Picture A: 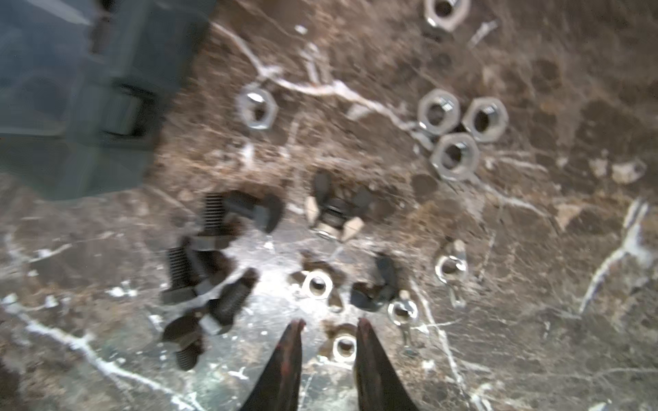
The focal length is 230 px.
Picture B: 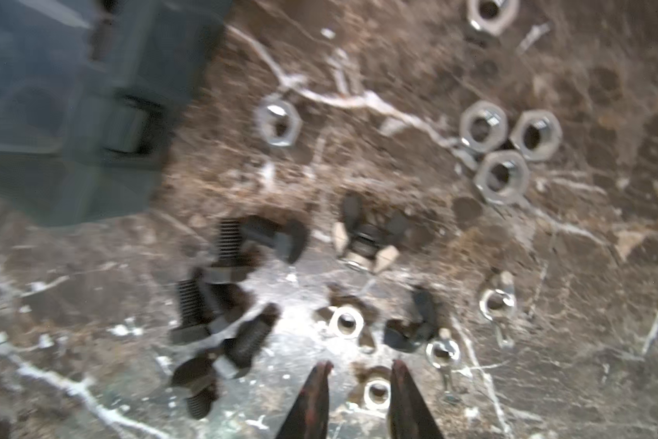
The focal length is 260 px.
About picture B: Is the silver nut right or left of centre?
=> right
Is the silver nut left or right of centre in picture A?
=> right
